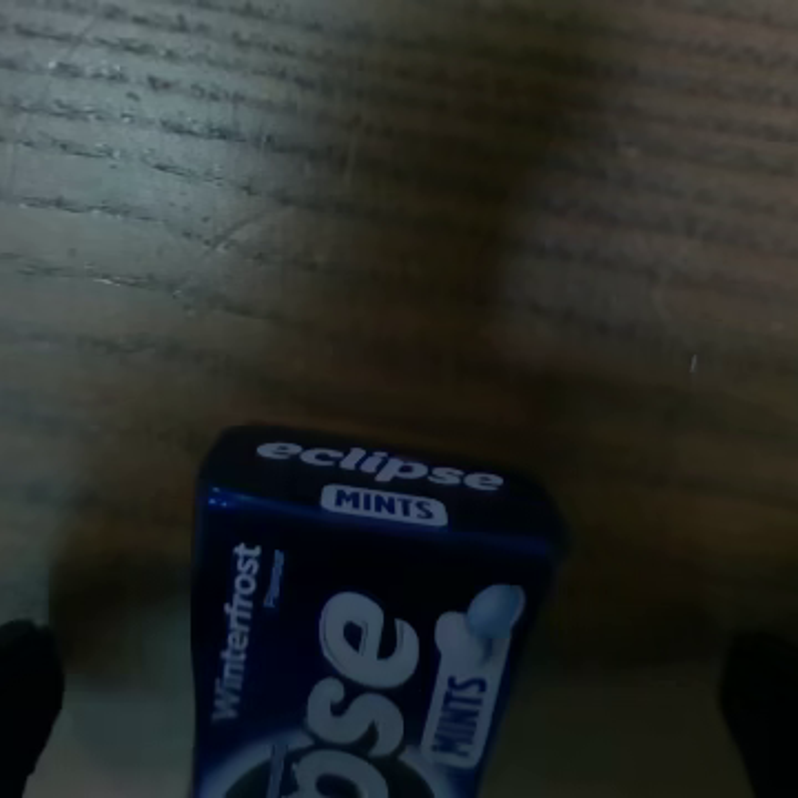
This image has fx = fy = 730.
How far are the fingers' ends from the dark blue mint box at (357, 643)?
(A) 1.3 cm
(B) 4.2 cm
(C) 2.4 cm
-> C
